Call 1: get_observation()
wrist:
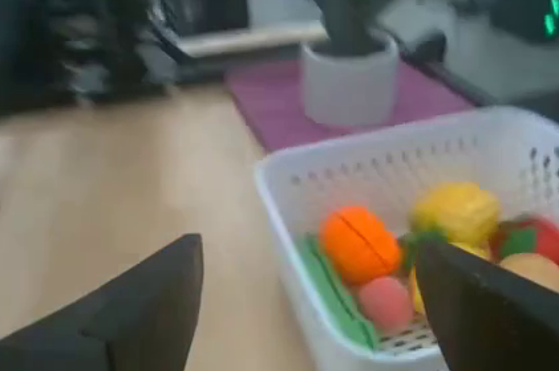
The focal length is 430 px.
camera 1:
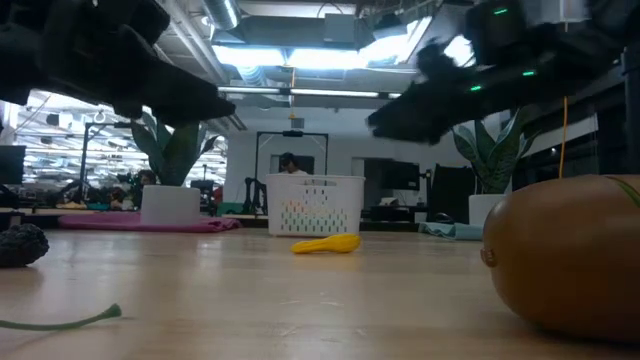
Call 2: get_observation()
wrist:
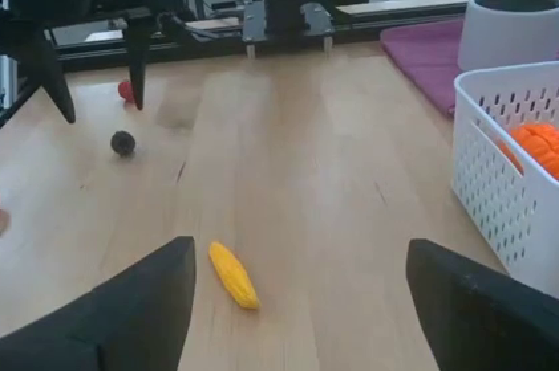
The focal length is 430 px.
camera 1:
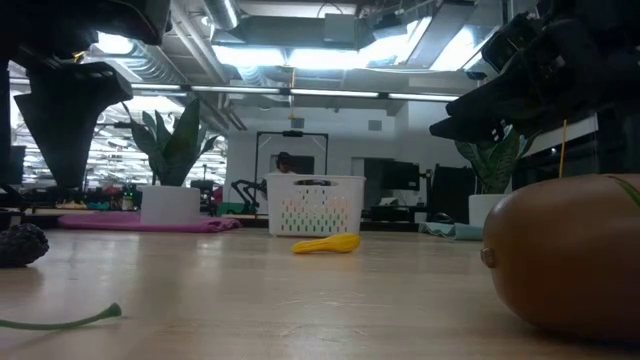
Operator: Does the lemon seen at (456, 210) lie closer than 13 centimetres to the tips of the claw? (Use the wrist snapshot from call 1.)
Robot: No.
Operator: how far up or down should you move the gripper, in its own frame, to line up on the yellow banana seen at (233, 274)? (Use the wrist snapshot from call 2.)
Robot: Down: 8.9 centimetres.
